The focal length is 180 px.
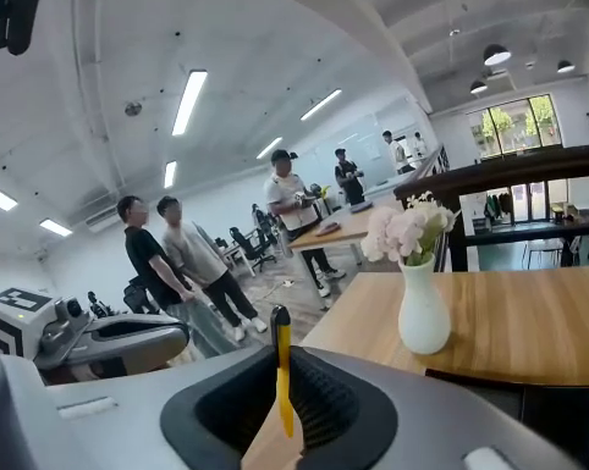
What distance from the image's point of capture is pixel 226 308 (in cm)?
174.9

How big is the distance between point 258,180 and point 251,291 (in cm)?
363.9

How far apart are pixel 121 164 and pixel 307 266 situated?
442.0 centimetres

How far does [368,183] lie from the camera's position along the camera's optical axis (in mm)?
4890

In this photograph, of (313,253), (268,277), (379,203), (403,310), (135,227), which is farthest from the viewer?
(268,277)

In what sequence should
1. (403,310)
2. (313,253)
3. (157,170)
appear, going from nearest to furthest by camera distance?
1. (403,310)
2. (313,253)
3. (157,170)

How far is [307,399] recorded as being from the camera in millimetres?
74

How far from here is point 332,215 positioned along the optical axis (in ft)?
7.05

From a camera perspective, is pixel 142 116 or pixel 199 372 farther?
pixel 142 116

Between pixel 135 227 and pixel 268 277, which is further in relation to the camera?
pixel 268 277

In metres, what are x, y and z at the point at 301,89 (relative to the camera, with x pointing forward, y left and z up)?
(4.162, -0.214, 3.759)

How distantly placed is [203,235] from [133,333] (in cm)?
178.4

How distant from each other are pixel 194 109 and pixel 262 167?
2.75 metres

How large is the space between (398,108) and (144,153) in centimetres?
608.4

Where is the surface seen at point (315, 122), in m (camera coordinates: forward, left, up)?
(5.104, -0.658, 3.351)

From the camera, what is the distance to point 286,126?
5185mm

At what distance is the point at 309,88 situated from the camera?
166.40 inches

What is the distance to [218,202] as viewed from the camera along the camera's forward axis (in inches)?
201.48

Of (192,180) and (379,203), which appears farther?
(192,180)

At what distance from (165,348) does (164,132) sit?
14.713 ft

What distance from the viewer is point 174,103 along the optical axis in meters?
2.54

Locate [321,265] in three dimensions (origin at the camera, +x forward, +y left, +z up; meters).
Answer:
(2.250, -0.343, -0.377)

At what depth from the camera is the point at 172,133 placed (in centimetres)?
223.8
